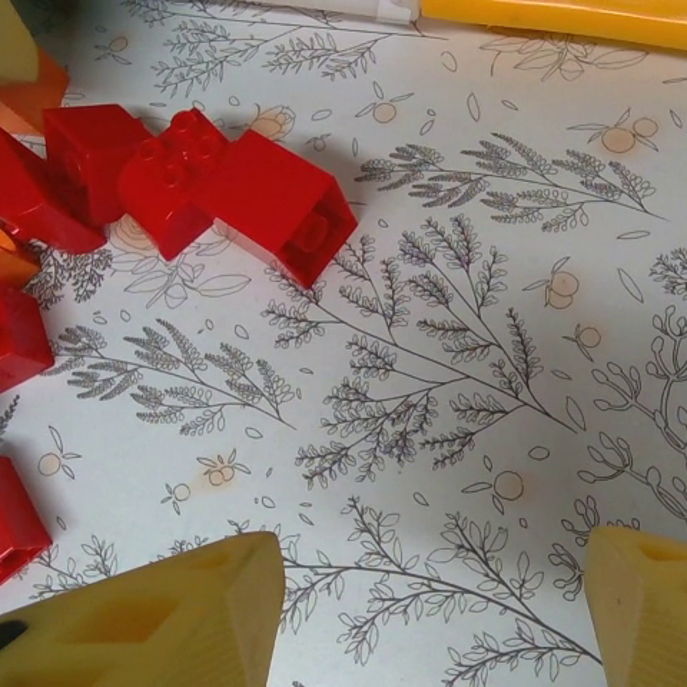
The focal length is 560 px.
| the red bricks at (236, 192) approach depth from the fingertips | 115 mm |
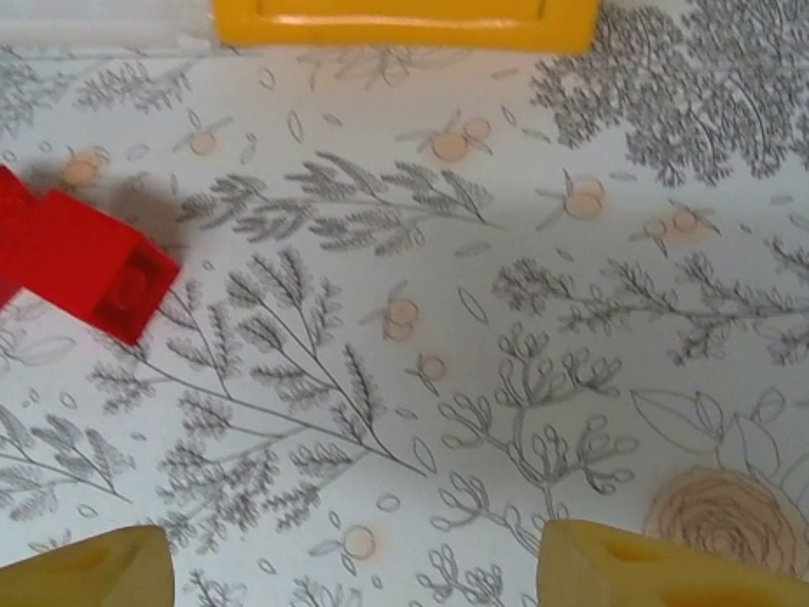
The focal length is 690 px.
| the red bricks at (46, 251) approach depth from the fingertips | 127 mm |
